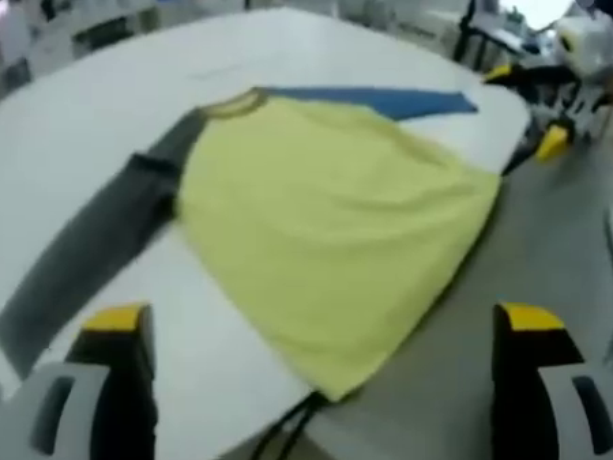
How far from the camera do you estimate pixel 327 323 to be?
0.236 meters

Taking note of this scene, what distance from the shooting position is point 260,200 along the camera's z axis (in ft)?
1.042

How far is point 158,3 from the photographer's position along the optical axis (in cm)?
152.3

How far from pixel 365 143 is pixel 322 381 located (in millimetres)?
318

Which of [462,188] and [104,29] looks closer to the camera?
[462,188]

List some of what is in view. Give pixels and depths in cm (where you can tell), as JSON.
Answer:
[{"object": "yellow garment", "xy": [331, 217], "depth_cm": 30.9}, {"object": "white desk", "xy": [38, 155]}]

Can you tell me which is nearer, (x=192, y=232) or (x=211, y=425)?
(x=211, y=425)

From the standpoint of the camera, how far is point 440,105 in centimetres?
50.2

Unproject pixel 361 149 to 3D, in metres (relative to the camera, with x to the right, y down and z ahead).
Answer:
(0.077, -0.112, 0.386)

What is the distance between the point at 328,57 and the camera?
2.071 feet

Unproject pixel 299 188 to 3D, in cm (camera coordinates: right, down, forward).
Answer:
(-0.9, -4.8, 33.3)

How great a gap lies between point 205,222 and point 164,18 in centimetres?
232.5

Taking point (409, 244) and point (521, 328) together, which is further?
point (409, 244)

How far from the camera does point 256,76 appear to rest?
53.3 cm

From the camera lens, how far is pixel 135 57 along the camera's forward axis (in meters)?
0.625

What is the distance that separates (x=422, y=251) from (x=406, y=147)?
178 millimetres

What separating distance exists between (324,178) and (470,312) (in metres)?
0.224

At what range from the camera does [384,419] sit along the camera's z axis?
18.0cm
